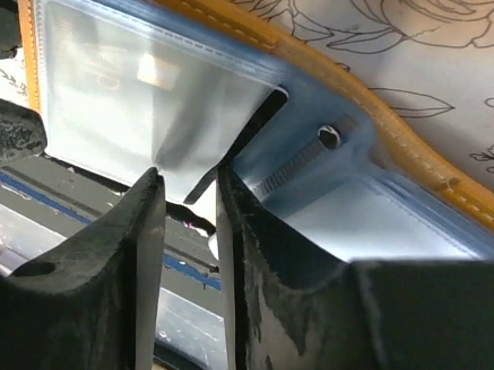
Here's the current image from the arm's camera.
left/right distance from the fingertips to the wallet 0.3 cm left
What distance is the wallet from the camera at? 11.2 cm
